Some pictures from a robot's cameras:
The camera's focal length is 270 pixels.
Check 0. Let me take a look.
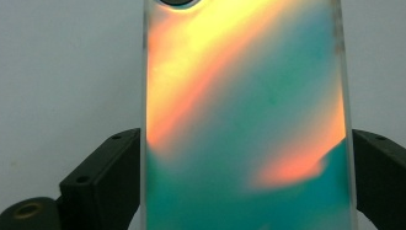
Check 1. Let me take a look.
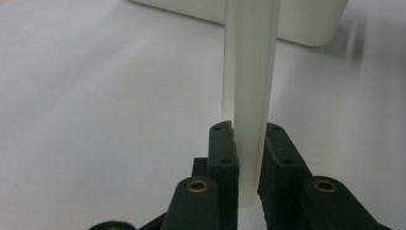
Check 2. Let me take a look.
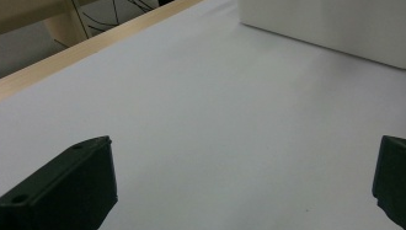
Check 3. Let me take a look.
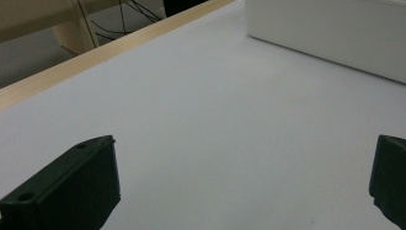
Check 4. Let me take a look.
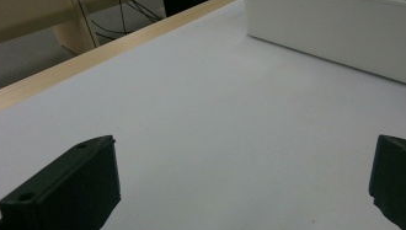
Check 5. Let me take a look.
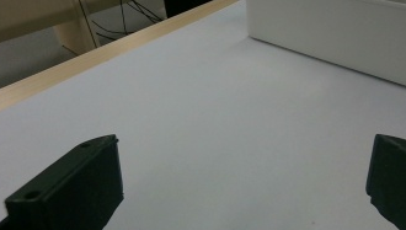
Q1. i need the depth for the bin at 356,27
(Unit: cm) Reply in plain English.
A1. That's 31.2 cm.

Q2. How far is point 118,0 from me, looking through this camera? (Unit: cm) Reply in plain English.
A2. It's about 160.7 cm away.

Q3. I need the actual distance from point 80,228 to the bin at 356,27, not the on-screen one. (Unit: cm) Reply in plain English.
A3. Around 35.2 cm.

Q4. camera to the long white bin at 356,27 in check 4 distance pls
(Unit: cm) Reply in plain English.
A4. About 31.2 cm.

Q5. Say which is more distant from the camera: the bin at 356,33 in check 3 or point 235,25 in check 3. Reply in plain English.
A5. Point 235,25 in check 3, I'd say.

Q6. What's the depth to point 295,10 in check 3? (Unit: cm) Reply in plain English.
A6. 35.3 cm from the camera.

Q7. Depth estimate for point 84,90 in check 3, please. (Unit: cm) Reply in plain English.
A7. Looks like 35.5 cm.

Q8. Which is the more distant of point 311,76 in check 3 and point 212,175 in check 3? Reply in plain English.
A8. I think point 311,76 in check 3.

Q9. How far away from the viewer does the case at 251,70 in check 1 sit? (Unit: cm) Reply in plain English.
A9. About 7.2 cm.

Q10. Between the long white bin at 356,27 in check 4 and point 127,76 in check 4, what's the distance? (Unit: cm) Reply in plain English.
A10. It's about 30.1 cm.

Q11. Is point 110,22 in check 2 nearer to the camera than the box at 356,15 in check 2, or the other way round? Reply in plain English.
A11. That's the box at 356,15 in check 2.

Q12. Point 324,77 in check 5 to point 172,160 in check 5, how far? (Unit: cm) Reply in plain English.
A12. 23.2 cm or so.

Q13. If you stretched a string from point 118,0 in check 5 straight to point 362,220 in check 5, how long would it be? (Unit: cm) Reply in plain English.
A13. Somewhere around 171.1 cm.

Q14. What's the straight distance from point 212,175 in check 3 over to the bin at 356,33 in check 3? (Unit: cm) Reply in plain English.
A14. Close to 24.9 cm.

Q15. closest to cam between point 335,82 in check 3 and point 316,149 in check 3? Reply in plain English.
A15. It looks like point 316,149 in check 3 is nearer.

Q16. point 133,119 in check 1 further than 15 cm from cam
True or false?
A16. true

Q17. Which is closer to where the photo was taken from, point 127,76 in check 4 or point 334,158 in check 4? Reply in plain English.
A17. Point 334,158 in check 4 is nearer the lens.

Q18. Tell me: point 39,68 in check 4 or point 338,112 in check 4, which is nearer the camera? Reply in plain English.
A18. Point 338,112 in check 4 is closest.

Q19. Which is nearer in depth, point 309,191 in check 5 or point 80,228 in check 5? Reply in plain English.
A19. Point 80,228 in check 5, I think.

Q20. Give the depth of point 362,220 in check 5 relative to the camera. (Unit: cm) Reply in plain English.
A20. It's about 19.3 cm away.

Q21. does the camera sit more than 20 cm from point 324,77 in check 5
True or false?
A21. true

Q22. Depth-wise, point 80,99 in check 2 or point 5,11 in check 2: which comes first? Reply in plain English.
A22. That would be point 80,99 in check 2.

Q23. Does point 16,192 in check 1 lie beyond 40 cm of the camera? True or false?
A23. false

